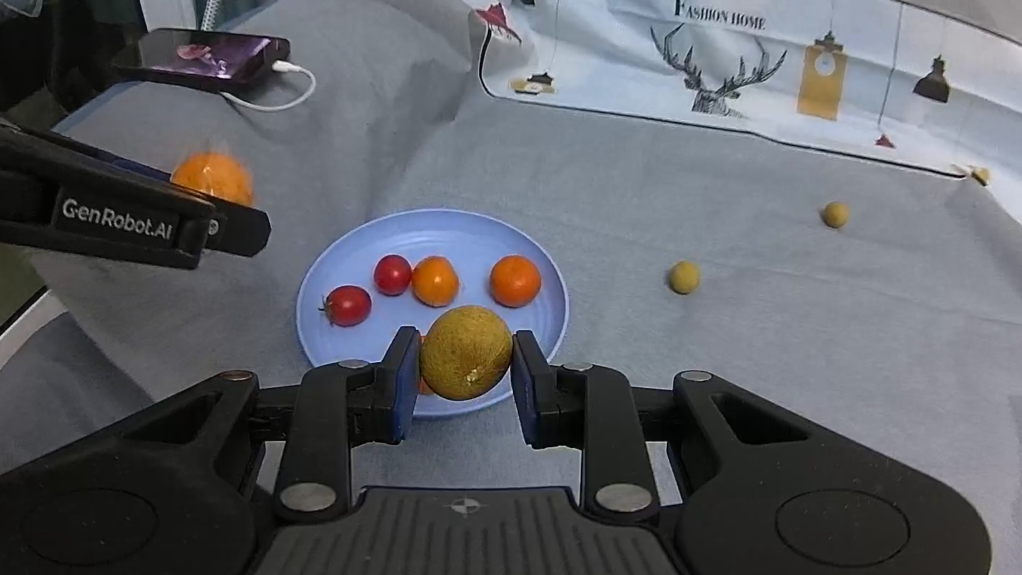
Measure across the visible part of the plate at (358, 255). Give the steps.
Actual span ≈ 20.5 cm
Opposite edges: (300, 288), (563, 283)
Apparent span = sqrt((563 - 300)^2 + (288 - 283)^2) = 263 px
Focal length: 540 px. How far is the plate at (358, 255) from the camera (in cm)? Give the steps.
Depth = focal length * actual span / apparent span = 540 * 20.5 / 263 = 42.1 cm
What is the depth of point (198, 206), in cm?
13.4
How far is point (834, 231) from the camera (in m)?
0.461
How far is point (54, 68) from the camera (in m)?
1.190
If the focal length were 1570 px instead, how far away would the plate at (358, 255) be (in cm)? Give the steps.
Depth = focal length * actual span / apparent span = 1570 * 20.5 / 263 = 122.4 cm
